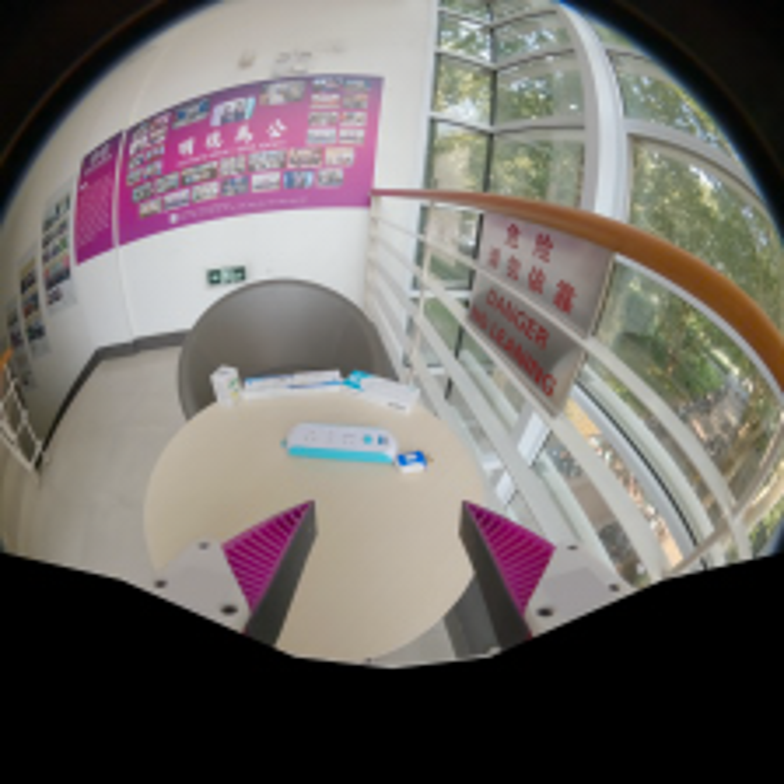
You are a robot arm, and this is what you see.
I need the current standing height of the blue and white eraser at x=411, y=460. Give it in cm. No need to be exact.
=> 2 cm
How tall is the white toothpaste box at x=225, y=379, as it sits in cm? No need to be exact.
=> 7 cm
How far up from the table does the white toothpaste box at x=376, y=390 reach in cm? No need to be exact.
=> 2 cm
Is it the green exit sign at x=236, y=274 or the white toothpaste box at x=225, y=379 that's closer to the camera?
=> the white toothpaste box
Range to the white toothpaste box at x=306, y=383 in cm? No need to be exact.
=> 66 cm
